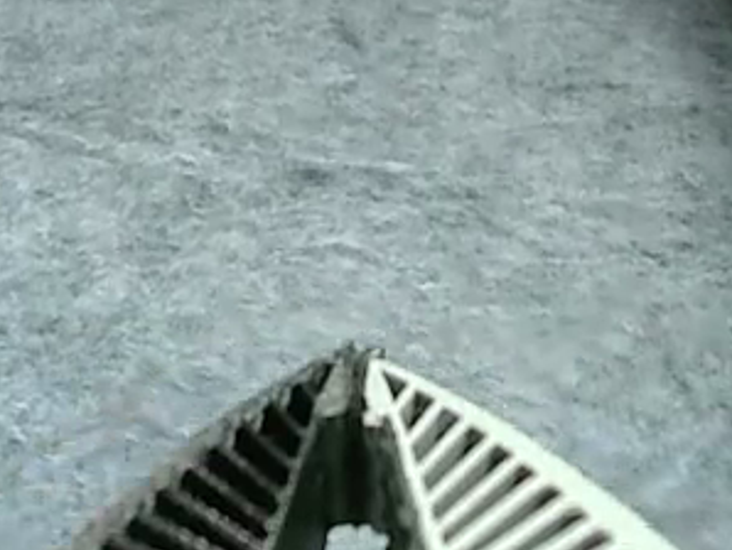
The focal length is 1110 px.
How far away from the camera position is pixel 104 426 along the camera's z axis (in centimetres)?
19.8

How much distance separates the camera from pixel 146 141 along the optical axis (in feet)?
0.752

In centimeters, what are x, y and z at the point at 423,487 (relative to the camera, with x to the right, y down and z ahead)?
(0.6, 2.1, 10.9)

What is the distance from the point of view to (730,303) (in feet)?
0.677

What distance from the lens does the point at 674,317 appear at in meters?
0.205

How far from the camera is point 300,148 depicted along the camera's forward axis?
0.746ft

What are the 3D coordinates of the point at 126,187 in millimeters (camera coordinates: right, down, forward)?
(-48, -18, 224)

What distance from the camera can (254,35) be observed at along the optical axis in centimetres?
24.3

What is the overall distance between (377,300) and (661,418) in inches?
2.20

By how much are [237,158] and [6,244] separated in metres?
0.047

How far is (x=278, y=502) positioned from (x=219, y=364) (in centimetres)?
9.7

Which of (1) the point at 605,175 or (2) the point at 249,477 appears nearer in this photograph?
(2) the point at 249,477

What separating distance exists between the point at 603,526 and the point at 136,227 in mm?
141

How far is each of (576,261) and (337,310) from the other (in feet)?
0.154

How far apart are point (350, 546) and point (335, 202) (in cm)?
6.8

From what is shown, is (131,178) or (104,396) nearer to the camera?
(104,396)

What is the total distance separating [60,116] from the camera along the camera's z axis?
0.765 ft

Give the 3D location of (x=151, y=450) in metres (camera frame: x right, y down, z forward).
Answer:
(-0.037, 0.030, 0.195)

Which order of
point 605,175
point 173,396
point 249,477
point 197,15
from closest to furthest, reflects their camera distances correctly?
point 249,477
point 173,396
point 605,175
point 197,15

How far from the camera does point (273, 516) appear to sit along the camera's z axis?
0.107 metres

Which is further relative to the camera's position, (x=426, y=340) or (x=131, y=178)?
(x=131, y=178)

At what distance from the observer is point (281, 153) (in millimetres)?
227

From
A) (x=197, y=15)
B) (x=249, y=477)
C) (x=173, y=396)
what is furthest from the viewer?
(x=197, y=15)
